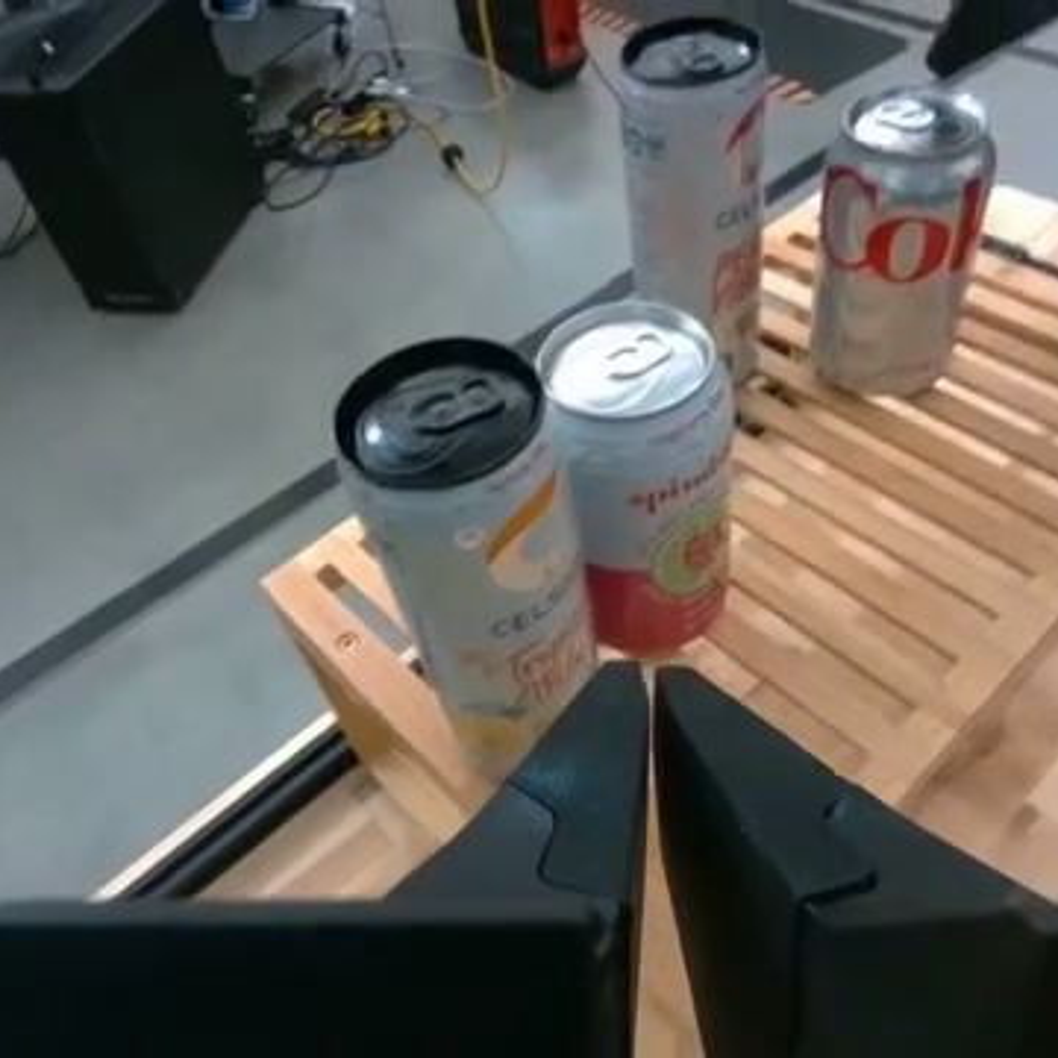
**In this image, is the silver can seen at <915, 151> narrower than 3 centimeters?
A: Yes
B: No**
B

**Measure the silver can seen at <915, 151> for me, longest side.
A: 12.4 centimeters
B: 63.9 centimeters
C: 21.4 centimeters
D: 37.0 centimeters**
A

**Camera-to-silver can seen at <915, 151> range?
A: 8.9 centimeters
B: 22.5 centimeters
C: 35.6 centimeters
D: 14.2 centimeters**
C

